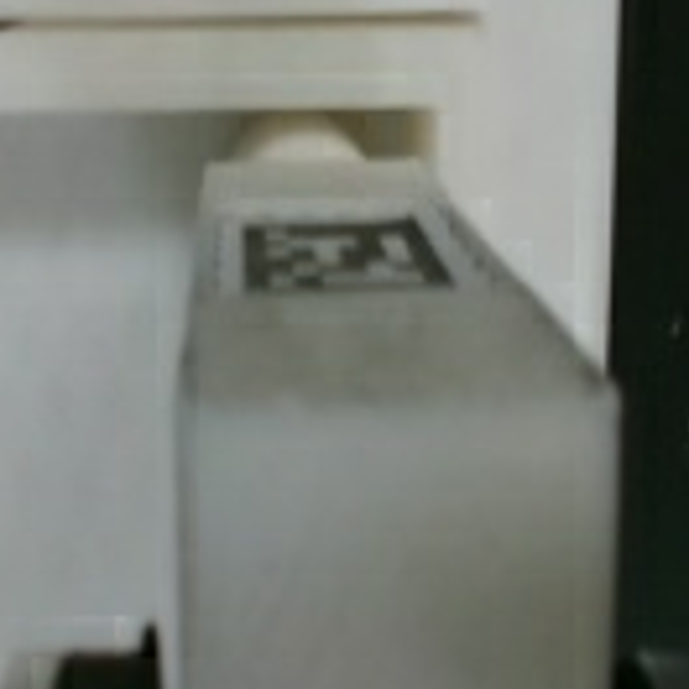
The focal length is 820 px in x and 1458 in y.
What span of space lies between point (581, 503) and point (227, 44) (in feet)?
0.230

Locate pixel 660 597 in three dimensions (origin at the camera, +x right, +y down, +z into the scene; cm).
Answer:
(6.3, 2.8, 17.1)

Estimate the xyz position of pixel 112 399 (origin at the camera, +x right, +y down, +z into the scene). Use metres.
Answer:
(-0.043, 0.006, 0.149)

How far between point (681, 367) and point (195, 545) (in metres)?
0.127

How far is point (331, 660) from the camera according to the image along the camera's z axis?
0.065 metres

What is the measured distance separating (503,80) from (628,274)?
5.0 centimetres

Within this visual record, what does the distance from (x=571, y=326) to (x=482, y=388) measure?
0.070 meters

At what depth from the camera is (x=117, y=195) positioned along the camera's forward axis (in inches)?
5.67

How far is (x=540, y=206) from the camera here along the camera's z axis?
0.126m

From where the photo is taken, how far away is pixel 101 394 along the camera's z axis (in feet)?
0.488

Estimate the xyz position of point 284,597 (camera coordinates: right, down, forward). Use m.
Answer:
(-0.005, 0.011, 0.064)

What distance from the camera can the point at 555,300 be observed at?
129 millimetres

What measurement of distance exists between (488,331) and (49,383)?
10.2cm

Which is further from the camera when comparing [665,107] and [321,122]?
[665,107]

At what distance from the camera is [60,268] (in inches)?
5.69

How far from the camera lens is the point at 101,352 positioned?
14.8 centimetres

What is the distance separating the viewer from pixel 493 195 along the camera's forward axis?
125 millimetres

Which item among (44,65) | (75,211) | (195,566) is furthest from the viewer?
(75,211)

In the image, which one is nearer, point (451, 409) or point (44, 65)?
point (451, 409)

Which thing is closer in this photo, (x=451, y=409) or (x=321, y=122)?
(x=451, y=409)

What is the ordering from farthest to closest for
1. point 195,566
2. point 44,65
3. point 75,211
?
point 75,211 → point 44,65 → point 195,566

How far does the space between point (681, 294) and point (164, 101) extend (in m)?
0.102

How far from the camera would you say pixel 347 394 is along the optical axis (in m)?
0.062
